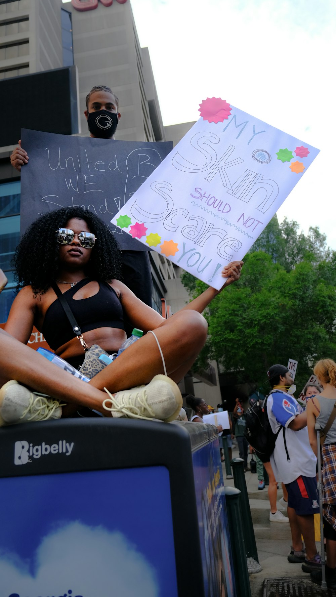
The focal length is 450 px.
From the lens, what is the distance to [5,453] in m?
1.15

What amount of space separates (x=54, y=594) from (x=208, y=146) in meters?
2.20

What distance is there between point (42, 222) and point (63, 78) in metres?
17.0

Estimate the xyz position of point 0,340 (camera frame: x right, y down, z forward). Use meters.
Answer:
(-0.52, 0.13, 1.41)

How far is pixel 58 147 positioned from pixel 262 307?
23.3 m

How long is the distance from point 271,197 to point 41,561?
76.4 inches

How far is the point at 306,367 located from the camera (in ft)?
85.5

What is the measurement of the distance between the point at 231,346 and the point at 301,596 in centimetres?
2243

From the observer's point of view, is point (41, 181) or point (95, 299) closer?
point (95, 299)

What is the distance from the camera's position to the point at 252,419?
17.6 ft

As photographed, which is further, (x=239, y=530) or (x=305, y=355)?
(x=305, y=355)

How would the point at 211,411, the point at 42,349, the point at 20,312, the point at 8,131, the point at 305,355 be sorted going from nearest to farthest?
the point at 42,349 → the point at 20,312 → the point at 211,411 → the point at 8,131 → the point at 305,355

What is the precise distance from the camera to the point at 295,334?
25.6 m

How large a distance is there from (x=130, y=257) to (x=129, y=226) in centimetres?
59

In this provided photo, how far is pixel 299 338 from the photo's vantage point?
25.5 m

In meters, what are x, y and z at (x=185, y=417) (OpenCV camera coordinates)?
(0.12, 0.78, 2.97)

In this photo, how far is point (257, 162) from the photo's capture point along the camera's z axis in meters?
2.45

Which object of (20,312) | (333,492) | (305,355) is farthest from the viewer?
(305,355)

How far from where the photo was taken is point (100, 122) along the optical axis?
3.17 m

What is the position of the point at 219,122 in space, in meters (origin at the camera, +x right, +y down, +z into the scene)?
(0.30, -1.00, 2.58)

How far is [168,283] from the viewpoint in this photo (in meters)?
39.0

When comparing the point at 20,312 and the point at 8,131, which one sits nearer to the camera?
the point at 20,312

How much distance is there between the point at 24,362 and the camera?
136cm
